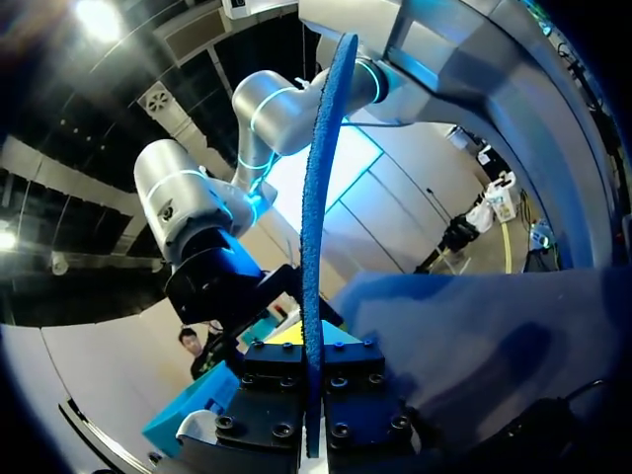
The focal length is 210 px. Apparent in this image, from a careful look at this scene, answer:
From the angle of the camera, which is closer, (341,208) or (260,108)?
(260,108)

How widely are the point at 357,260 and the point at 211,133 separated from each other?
3.797 meters

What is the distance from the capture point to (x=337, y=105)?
2.38 inches

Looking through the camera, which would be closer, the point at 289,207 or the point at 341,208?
the point at 289,207

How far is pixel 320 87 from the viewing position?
12.68 inches

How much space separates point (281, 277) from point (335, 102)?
15.7 cm

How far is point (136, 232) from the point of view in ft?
12.123

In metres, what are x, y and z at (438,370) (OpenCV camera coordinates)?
(0.150, 0.155, 0.183)

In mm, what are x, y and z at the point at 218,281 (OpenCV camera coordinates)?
(-66, 27, 131)

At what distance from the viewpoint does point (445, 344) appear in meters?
0.213

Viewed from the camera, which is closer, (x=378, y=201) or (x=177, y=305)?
(x=177, y=305)

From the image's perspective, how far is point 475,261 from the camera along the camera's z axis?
142.2cm

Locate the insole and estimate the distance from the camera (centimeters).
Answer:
(318,197), 6.8 centimeters

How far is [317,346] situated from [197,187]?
0.213 m

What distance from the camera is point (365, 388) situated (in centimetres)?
6.0

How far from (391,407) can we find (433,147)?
9.051ft

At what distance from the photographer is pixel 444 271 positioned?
68.92 inches

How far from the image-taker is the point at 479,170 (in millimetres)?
1956
